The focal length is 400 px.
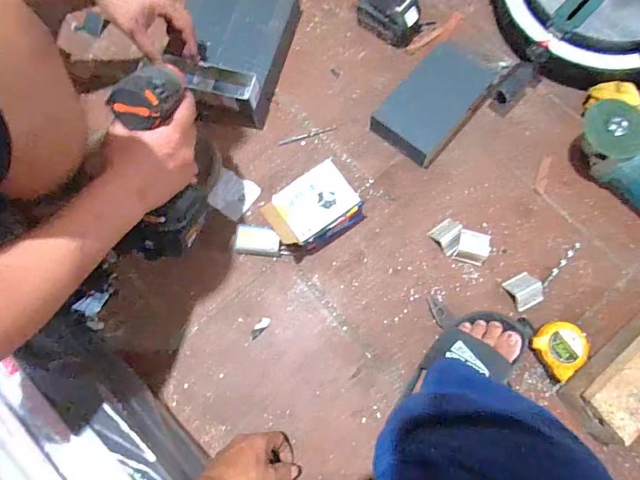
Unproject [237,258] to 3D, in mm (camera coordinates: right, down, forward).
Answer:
(-136, 31, 671)

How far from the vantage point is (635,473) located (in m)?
0.54

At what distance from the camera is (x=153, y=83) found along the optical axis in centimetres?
45.5

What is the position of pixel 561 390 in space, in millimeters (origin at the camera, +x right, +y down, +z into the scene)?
(349, 217, 554)

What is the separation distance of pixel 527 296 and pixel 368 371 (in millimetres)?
270

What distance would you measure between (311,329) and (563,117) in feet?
1.93

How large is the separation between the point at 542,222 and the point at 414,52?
0.40m

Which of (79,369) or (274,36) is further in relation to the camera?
(274,36)

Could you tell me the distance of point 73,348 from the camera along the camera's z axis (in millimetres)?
560

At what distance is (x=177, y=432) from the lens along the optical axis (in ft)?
1.88

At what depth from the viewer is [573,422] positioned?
21.56 inches

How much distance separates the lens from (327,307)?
0.64 metres

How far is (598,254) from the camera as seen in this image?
63.1 centimetres

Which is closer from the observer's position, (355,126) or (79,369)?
(79,369)

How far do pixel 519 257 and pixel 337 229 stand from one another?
0.992 feet

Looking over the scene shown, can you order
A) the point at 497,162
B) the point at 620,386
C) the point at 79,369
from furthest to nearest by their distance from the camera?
the point at 497,162, the point at 79,369, the point at 620,386

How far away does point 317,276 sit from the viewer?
25.70 inches

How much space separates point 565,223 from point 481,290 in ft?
0.61

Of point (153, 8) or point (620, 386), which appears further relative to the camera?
point (153, 8)

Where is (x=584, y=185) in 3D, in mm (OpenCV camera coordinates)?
(455, -94, 658)

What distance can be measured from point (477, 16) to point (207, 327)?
76.4 centimetres

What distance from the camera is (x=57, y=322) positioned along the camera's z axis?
0.56 metres

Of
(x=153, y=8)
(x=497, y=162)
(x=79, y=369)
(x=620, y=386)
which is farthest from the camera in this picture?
(x=497, y=162)
